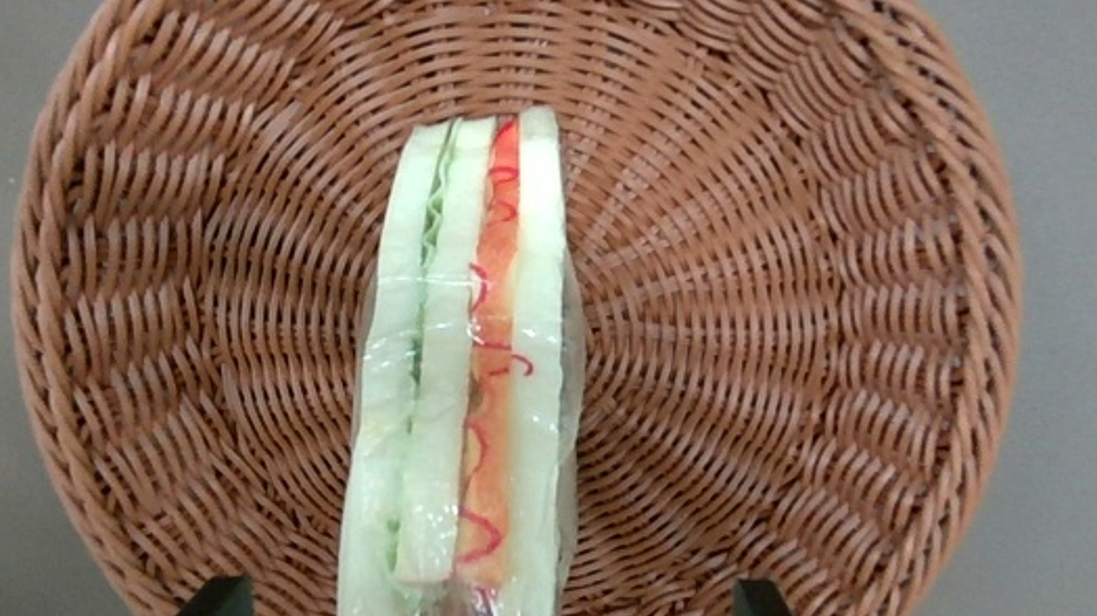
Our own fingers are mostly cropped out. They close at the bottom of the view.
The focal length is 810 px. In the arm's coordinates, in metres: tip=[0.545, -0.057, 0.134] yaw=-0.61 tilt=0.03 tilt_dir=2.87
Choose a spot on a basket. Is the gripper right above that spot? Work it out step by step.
Basket: at (826, 345)
Where the gripper would land: (504, 565)
Offset right in the picture ≈ 0.101 m
Offset up in the picture ≈ 0.027 m
Picture right, in the arm's axes = (cos(yaw), sin(yaw)) = (cos(-0.61), sin(-0.61)) = (0.820, -0.573)
Picture up, in the arm's axes = (-sin(yaw), cos(yaw)) = (0.573, 0.820)
Move = offset right × picture right + offset up × picture up = 0.101 × (0.820, -0.573) + 0.027 × (0.573, 0.820) = (0.098, -0.036) m
Goal = tip + move = (0.545, -0.057) + (0.098, -0.036) = (0.643, -0.093) m
Length of the move = √(0.098² + (-0.036)²) = 0.104 m
Lined up (within 0.02 m)? 0.104 ≥ 0.02, so no
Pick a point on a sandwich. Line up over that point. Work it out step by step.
Sandwich: at (469, 424)
Where the gripper would land: (504, 565)
Offset right in the picture ≈ -0.010 m
Offset up in the picture ≈ 0.026 m
Picture right, in the arm's axes = (cos(yaw), sin(yaw)) = (cos(-0.61), sin(-0.61)) = (0.820, -0.573)
Picture up, in the arm's axes = (-sin(yaw), cos(yaw)) = (0.573, 0.820)
Move = offset right × picture right + offset up × picture up = -0.010 × (0.820, -0.573) + 0.026 × (0.573, 0.820) = (0.007, 0.027) m
Goal = tip + move = (0.545, -0.057) + (0.007, 0.027) = (0.552, -0.030) m
Length of the move = √(0.007² + 0.027²) = 0.028 m
Lined up to begin with (within 0.02 m)? 0.028 ≥ 0.02, so no
